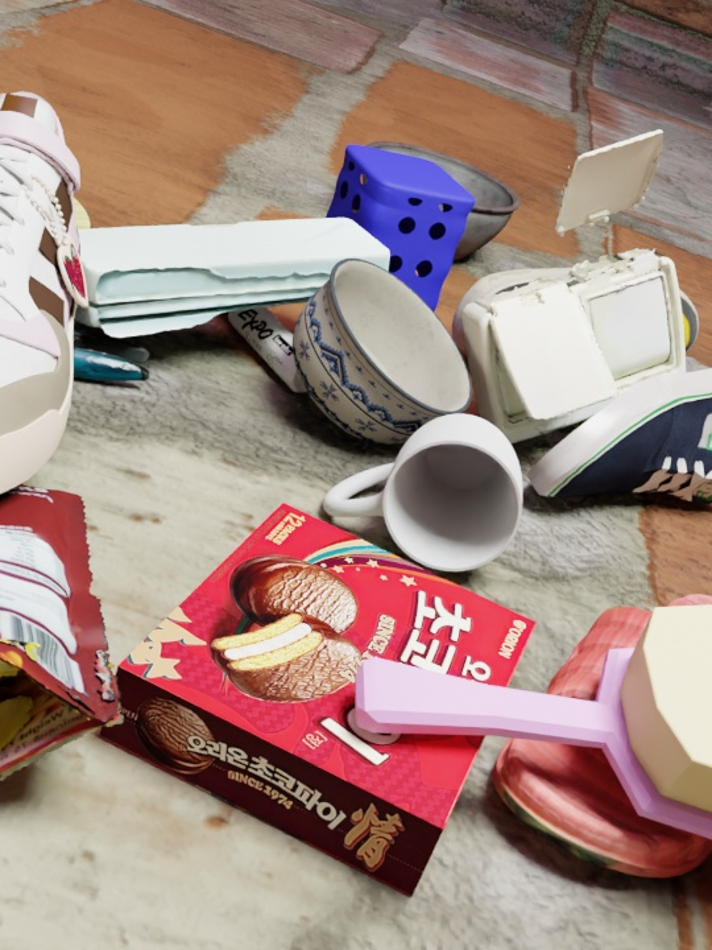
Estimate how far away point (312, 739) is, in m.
0.492
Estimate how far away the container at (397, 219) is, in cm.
88.4
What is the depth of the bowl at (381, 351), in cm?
73.4
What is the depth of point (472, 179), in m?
1.046
